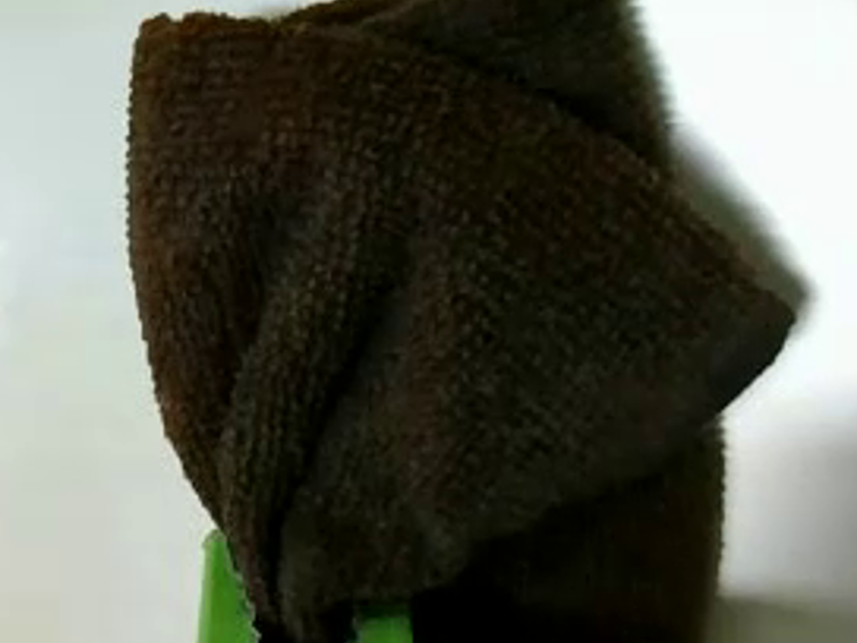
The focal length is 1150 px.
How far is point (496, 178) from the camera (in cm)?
12.0
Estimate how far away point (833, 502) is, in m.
0.126
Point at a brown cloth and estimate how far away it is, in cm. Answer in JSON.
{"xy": [455, 332], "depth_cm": 11.9}
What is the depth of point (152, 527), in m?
0.189
